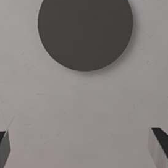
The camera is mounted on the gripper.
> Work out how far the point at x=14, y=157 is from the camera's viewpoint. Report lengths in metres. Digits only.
0.31
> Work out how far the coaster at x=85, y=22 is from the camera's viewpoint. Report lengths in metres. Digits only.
0.24
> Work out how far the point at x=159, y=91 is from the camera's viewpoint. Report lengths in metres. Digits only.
0.28
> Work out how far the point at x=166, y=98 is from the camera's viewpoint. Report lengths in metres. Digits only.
0.28
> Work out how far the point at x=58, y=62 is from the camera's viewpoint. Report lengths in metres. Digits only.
0.26
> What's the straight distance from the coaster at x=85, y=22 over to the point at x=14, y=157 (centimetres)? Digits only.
20
